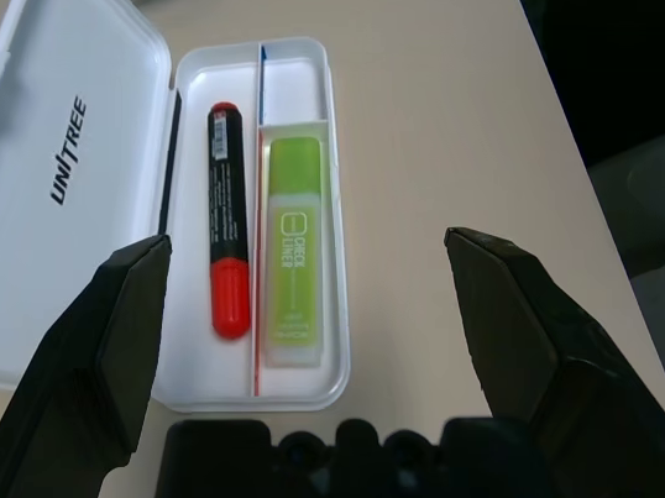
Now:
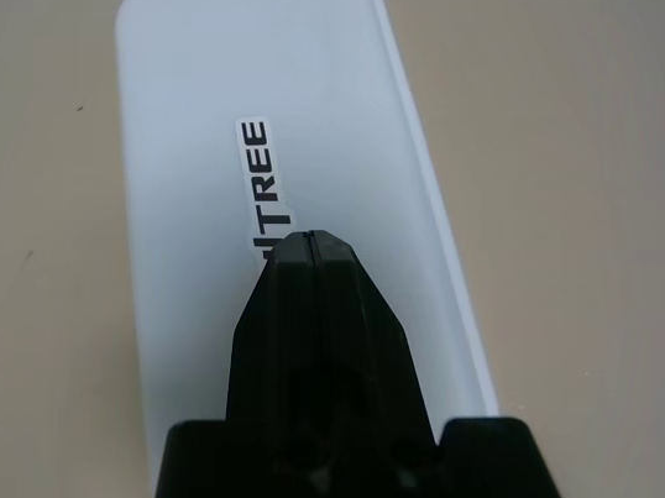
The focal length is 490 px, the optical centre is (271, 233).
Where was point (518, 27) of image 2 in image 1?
[410, 115]
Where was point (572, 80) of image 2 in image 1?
[434, 146]
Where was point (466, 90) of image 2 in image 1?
[375, 143]
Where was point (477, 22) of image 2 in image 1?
[388, 109]
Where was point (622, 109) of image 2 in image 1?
[457, 164]
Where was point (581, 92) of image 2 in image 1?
[437, 153]
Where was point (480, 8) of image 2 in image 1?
[391, 102]
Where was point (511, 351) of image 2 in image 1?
[374, 281]
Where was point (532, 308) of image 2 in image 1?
[390, 260]
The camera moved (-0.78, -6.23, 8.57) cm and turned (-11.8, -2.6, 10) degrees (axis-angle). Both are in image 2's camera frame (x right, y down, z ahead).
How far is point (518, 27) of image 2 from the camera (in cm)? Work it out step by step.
Match in image 1: (410, 115)
Lens distortion: small
Without the rotation = (410, 115) rotated by (11.8, 2.6, -10) degrees = (413, -29)
Shift in x = 413 − 518 = -105 px
Pixels from centre = 413 − 271 = 142 px
Depth = (focal length × move right − pixels from centre × move ahead) / shift = (490 × (-0.78) − 142 × 8.57) / (-105) = (-382.2 − 1216.94) / (-105) = -1599.14 / (-105) = 15.2 cm
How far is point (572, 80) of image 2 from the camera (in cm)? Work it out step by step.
Match in image 1: (434, 146)
Lens distortion: small
Without the rotation = (434, 146) rotated by (11.8, 2.6, -10) degrees = (443, 2)
Shift in x = 443 − 572 = -129 px
Pixels from centre = 443 − 271 = 172 px
Depth = (focal length × move right − pixels from centre × move ahead) / shift = (490 × (-0.78) − 172 × 8.57) / (-129) = (-382.2 − 1474.04) / (-129) = -1856.24 / (-129) = 14.4 cm
